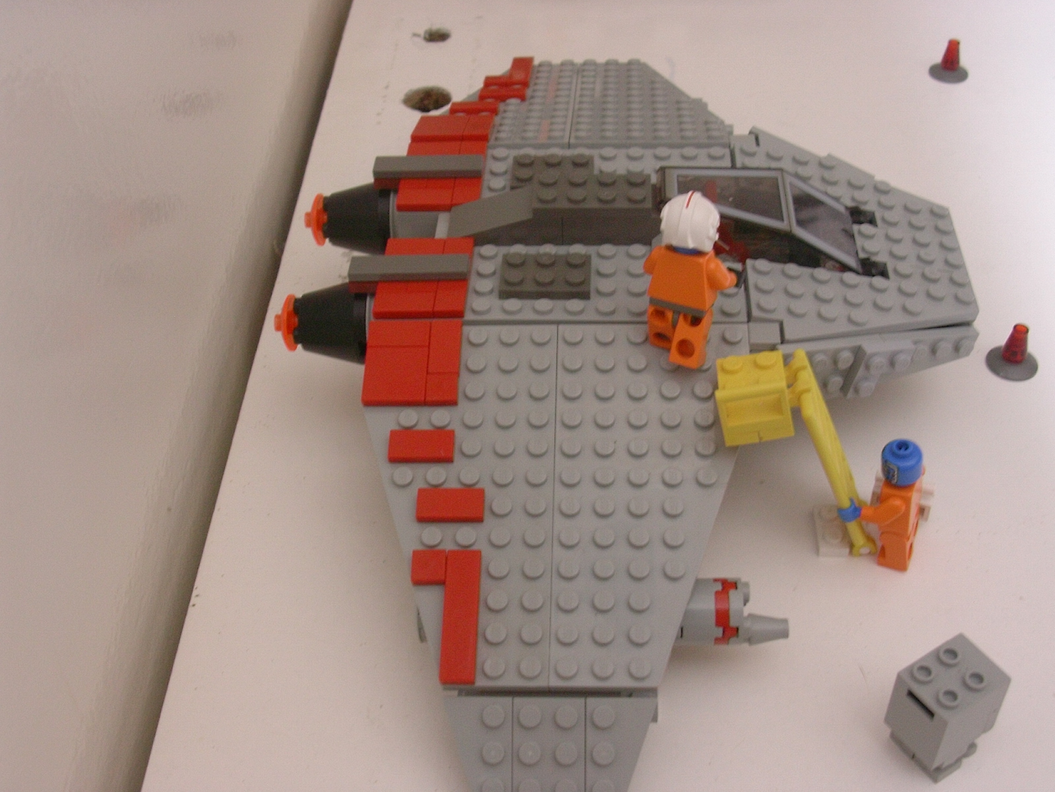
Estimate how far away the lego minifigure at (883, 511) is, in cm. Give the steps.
Edges: (910, 440), (878, 564)
True size ≈ 3.3 cm
Size in the image = sqrt((910 - 878)^2 + (564 - 440)^2) = 128 px
Focal length ≈ 1370 px
Distance = focal length * true size / size in the image = 1370 * 3.3 / 128 = 35.3 cm
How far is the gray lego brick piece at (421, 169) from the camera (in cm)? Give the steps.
Edges: (373, 168), (483, 166)
True size ≈ 3.2 cm
Size in the image = sqrt((483 - 373)^2 + (168 - 166)^2) = 110 px
Distance = focal length * true size / size in the image = 1370 * 3.2 / 110 = 39.9 cm
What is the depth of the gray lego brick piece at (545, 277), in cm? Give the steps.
Edges: (500, 274), (591, 275)
True size ≈ 2.4 cm
Size in the image = sqrt((591 - 500)^2 + (275 - 274)^2) = 91 px
Distance = focal length * true size / size in the image = 1370 * 2.4 / 91 = 36.1 cm
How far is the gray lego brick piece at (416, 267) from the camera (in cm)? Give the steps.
Edges: (348, 269), (469, 266)
True size ≈ 3.2 cm
Size in the image = sqrt((469 - 348)^2 + (269 - 266)^2) = 121 px
Distance = focal length * true size / size in the image = 1370 * 3.2 / 121 = 36.2 cm
